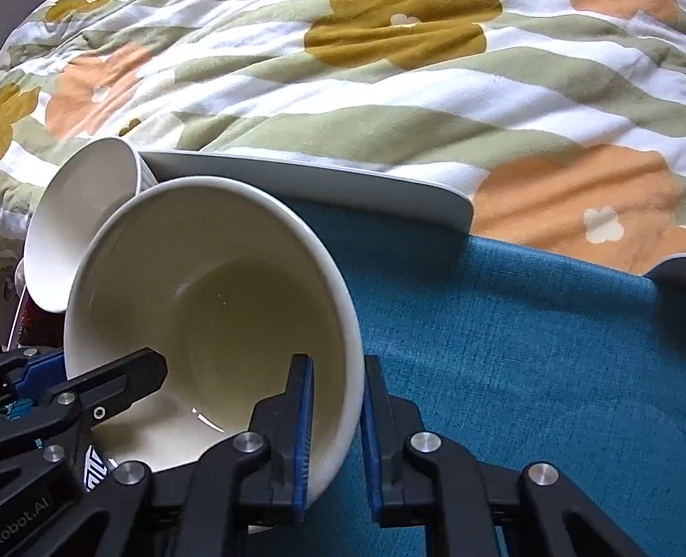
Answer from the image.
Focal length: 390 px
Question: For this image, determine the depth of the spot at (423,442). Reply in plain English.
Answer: Depth: 78 millimetres.

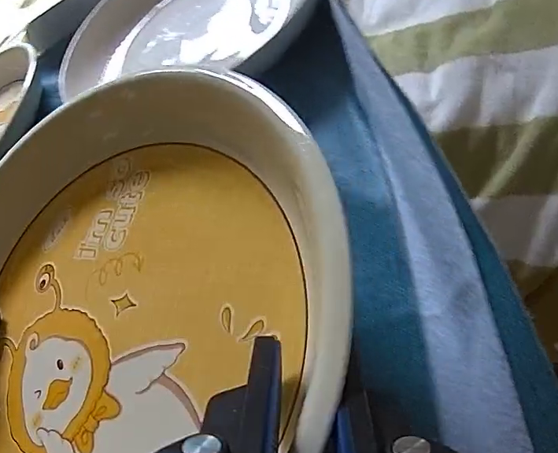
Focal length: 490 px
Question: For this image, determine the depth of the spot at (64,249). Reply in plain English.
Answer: Depth: 188 millimetres.

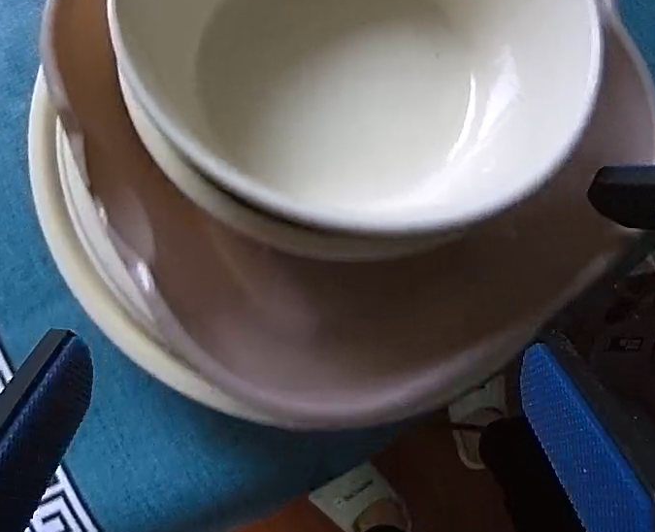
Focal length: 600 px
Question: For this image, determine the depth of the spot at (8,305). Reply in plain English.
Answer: Depth: 199 millimetres.

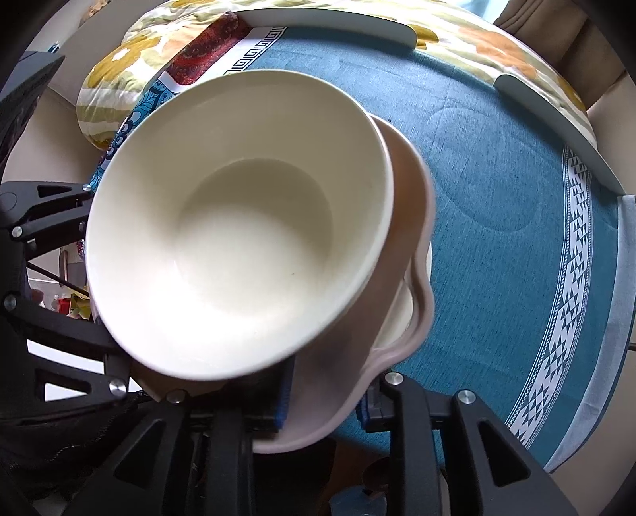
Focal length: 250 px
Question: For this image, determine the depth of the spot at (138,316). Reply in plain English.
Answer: Depth: 74 millimetres.

